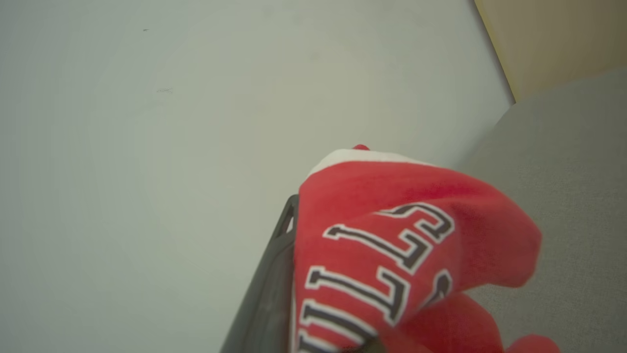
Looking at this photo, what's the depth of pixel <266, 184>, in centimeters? 47 cm
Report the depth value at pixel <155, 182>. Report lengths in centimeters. 40 cm
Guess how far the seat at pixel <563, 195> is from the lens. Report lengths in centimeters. 32 cm
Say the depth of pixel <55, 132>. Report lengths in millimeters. 343 mm
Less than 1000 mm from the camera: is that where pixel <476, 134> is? Yes
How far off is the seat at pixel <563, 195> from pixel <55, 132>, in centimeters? 75 cm
